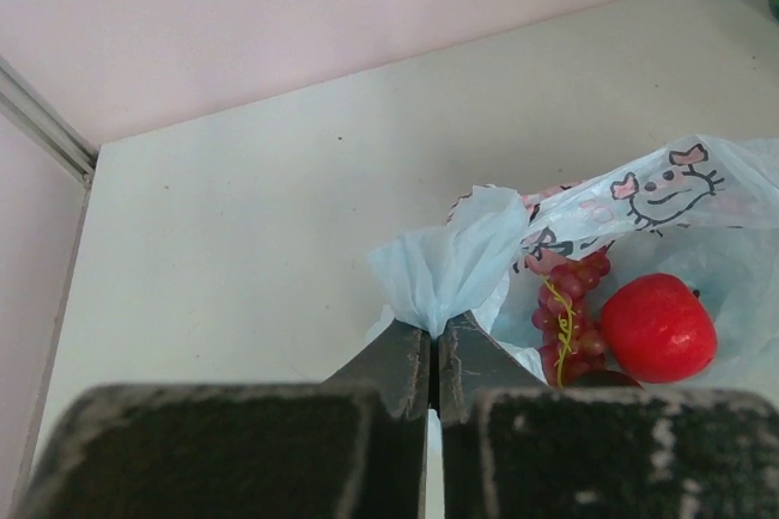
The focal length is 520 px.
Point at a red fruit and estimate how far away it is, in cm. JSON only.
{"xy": [661, 336], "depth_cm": 34.3}
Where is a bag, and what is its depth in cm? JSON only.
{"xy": [759, 217], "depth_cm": 29.1}
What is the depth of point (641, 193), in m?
0.301
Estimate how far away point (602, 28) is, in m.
0.642
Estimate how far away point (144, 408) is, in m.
0.033
